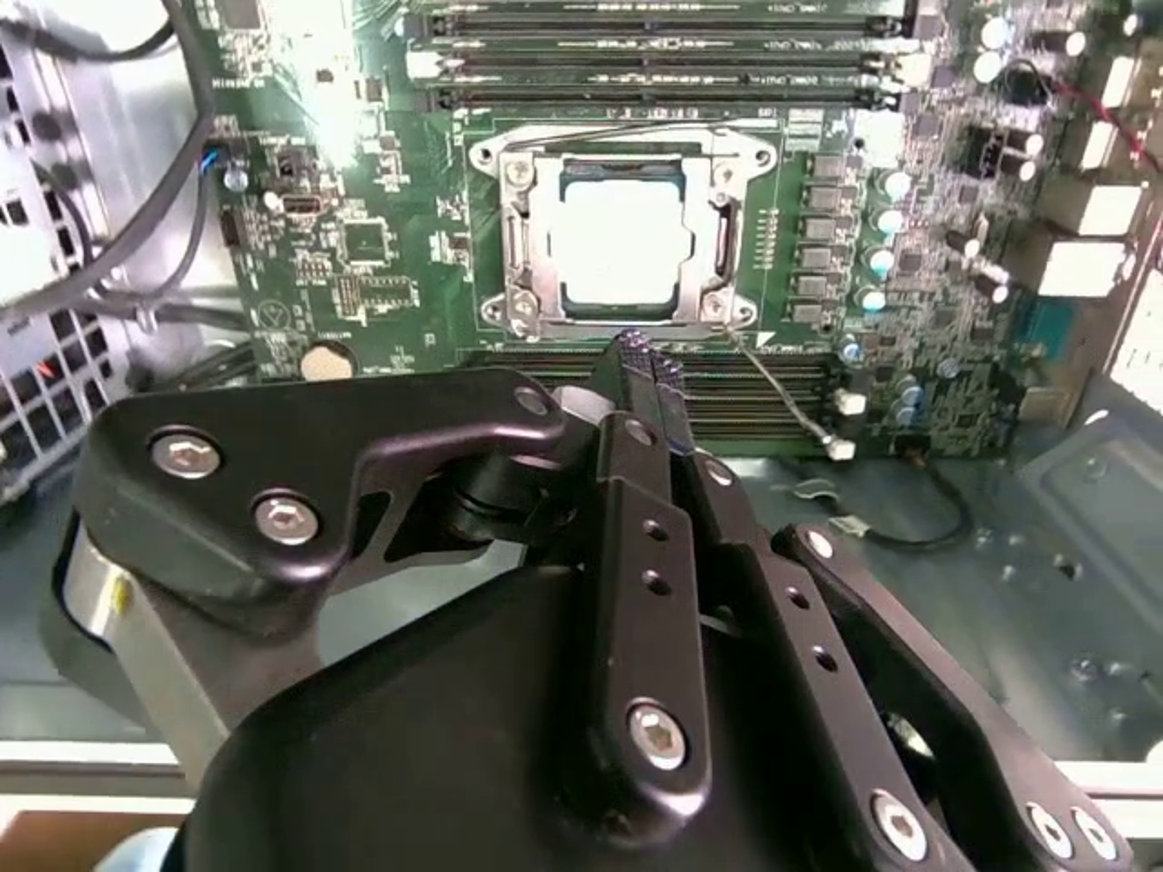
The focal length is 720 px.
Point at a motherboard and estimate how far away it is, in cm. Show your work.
Pixel: (849, 200)
Endpoints: (222, 227), (1136, 227)
Span in pixels = 1136 − 222 = 914 px
True span ≈ 30.2 cm
Distance from the camera = focal length × true span ÷ span in pixels = 720 × 30.2 ÷ 914 = 23.8 cm
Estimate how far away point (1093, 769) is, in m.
0.169
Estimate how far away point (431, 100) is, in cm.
23.4
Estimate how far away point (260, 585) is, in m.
0.065
